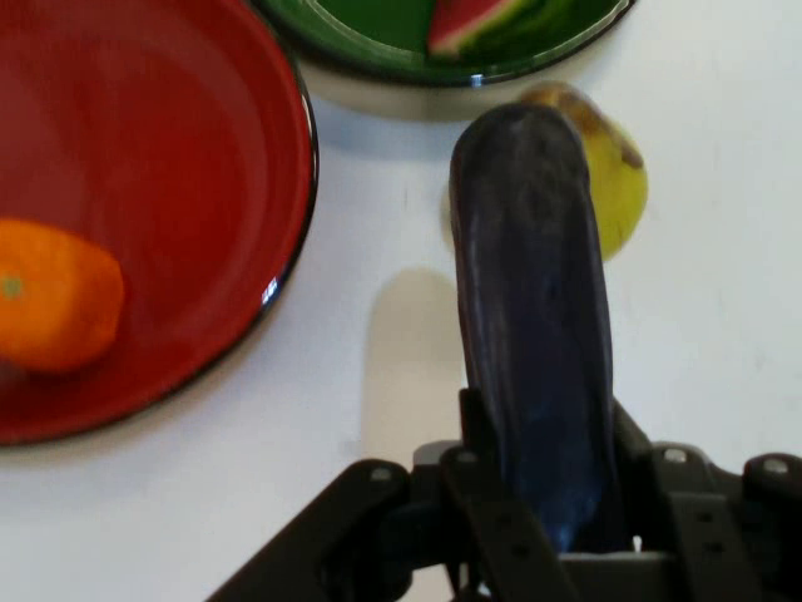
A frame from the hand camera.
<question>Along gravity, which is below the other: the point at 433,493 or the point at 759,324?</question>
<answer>point at 759,324</answer>
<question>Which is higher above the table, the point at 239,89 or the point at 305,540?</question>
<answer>point at 305,540</answer>
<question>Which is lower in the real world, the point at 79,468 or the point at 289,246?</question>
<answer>point at 79,468</answer>
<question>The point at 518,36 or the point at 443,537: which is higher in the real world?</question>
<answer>point at 443,537</answer>
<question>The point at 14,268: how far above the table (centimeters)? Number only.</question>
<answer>5.4</answer>
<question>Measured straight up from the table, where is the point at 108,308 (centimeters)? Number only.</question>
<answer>2.3</answer>
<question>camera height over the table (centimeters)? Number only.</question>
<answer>33.0</answer>
